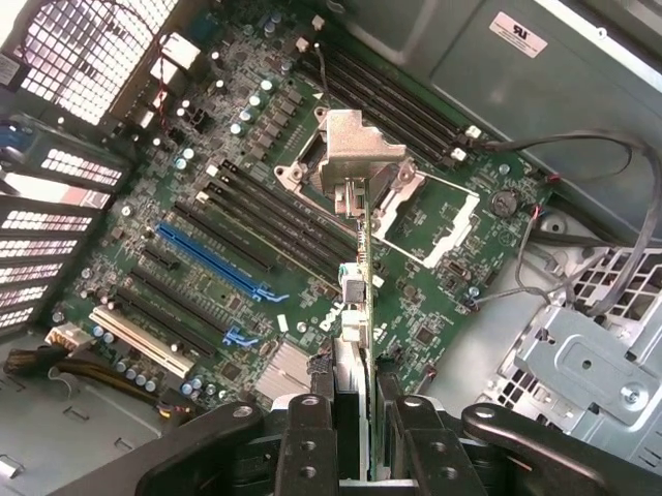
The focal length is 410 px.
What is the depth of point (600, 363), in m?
0.25
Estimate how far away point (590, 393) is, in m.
0.25
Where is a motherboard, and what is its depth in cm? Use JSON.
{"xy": [208, 291], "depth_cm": 32.1}
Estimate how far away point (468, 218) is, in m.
0.28
